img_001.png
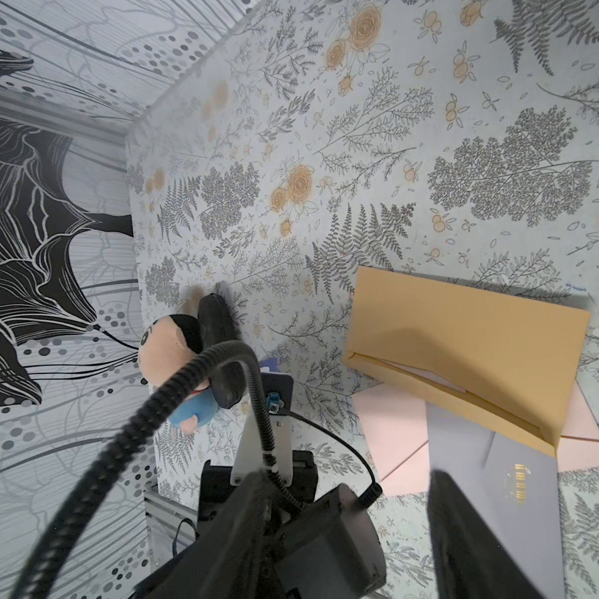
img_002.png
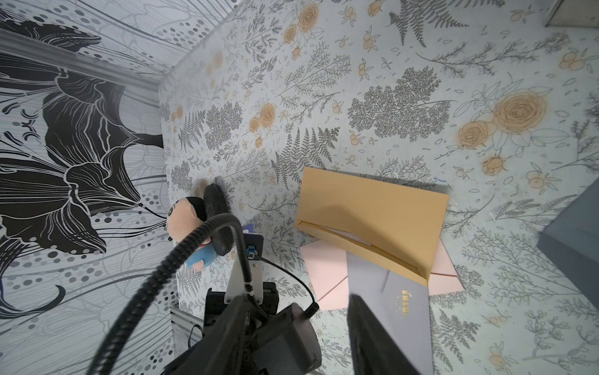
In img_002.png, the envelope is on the right.
